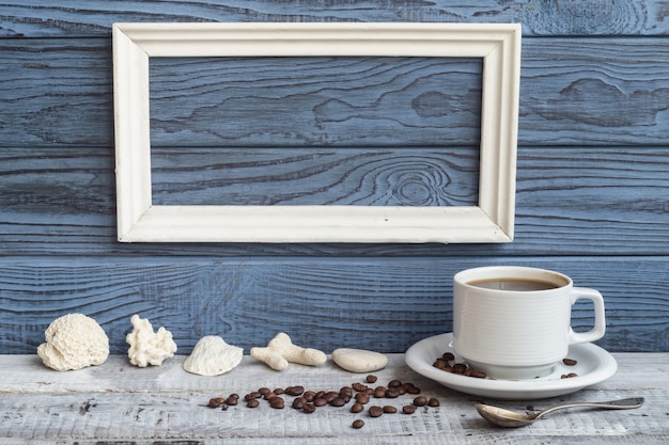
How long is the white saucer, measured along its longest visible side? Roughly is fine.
~15 cm

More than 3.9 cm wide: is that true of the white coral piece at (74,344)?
Yes

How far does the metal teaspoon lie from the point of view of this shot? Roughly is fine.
~80 cm

